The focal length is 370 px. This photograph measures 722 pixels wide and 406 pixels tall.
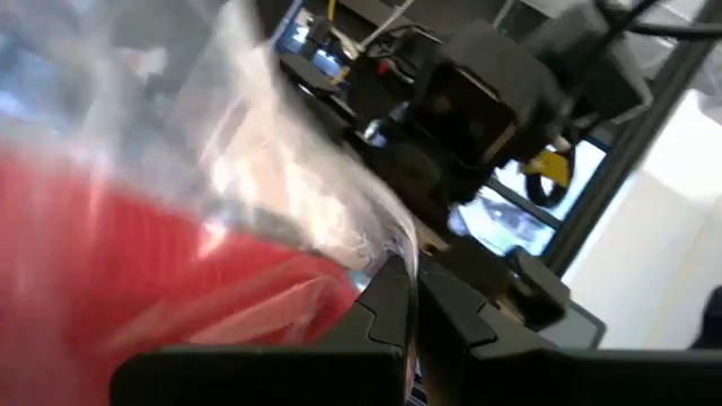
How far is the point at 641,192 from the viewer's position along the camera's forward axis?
2.16 meters

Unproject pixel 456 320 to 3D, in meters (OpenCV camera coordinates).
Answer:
(0.016, 0.020, 0.064)

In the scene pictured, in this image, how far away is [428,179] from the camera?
181 millimetres

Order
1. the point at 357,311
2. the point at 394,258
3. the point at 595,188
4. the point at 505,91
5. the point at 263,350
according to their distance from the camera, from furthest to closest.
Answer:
the point at 595,188, the point at 505,91, the point at 394,258, the point at 357,311, the point at 263,350

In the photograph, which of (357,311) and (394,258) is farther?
(394,258)

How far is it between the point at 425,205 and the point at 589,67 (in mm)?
109

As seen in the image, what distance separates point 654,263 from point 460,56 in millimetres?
2565

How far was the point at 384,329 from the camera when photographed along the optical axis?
0.06 m

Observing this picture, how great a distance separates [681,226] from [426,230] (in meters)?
2.61

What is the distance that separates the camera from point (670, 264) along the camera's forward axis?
2062 millimetres

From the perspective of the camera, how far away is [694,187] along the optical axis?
201.3 cm

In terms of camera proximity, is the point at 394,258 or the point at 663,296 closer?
the point at 394,258

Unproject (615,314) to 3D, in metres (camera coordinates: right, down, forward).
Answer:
(1.441, 0.616, 2.071)

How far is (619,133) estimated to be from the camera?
53.8 cm

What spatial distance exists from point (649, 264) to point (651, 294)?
17.3cm

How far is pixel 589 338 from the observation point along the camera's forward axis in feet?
5.73

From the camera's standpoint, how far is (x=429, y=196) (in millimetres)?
182
